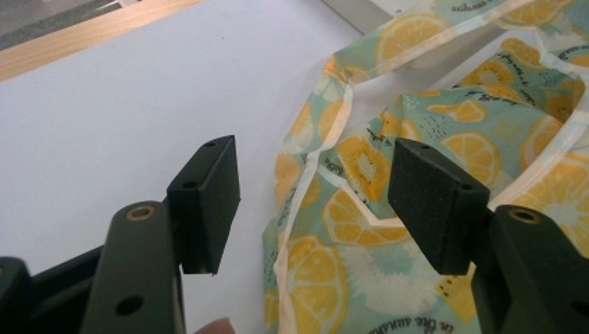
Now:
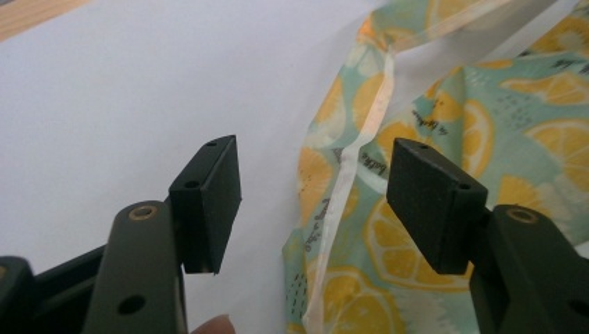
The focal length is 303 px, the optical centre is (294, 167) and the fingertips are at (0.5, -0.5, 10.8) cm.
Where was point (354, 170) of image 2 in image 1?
[315, 168]
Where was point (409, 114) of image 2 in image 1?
[364, 131]
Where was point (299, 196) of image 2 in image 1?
[275, 190]
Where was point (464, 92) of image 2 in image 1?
[402, 113]
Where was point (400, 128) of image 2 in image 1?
[356, 141]
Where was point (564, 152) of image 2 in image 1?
[466, 154]
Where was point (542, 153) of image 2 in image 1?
[451, 156]
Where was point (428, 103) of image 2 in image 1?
[380, 123]
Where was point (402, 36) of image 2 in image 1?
[358, 72]
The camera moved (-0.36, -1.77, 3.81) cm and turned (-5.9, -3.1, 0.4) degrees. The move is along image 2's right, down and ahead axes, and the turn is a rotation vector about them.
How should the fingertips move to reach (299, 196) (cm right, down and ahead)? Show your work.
In image 1: (275, 190)
Lens distortion: small
Without the rotation = (275, 190) rotated by (5.9, 3.1, -0.4) degrees = (292, 159)
Parallax in y = 159 − 196 = -37 px
Pixels from centre = 159 − 167 = -8 px
Depth = (focal length × move down − pixels from centre × move ahead) ÷ parallax = (303 × (-1.77) − (-8) × 3.81) ÷ (-37) = (-536.31 − (-30.48)) ÷ (-37) = -505.83 ÷ (-37) = 13.7 cm
Right of the camera = (x − centre x) × depth ÷ focal length = (299 − 294) × 13.7 ÷ 303 = 0.2 cm
Down from the camera = (y − centre y) × depth ÷ focal length = (196 − 167) × 13.7 ÷ 303 = 1.3 cm
From the fingertips = (right, down, depth) − fingertips = (0.2, 1.3, 13.7) − (0.5, -0.5, 10.8) = (-0.3, 1.8, 2.9) cm
Between the fingers? no
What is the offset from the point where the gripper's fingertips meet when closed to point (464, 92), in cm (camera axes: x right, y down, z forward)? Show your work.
In image 1: (402, 113)
Lens distortion: small
Without the rotation = (402, 113) rotated by (5.9, 3.1, -0.4) degrees = (423, 78)
Parallax in x = 423 − 464 = -41 px
Pixels from centre = 423 − 294 = 129 px
Depth = (focal length × move right − pixels from centre × move ahead) ÷ parallax = (303 × (-0.36) − 129 × 3.81) ÷ (-41) = (-109.08 − 491.49) ÷ (-41) = -600.57 ÷ (-41) = 14.6 cm
Right of the camera = (x − centre x) × depth ÷ focal length = (464 − 294) × 14.6 ÷ 303 = 8.2 cm
Down from the camera = (y − centre y) × depth ÷ focal length = (92 − 167) × 14.6 ÷ 303 = -3.6 cm
From the fingertips = (right, down, depth) − fingertips = (8.2, -3.6, 14.6) − (0.5, -0.5, 10.8) = (7.7, -3.1, 3.8) cm
Between the fingers? no
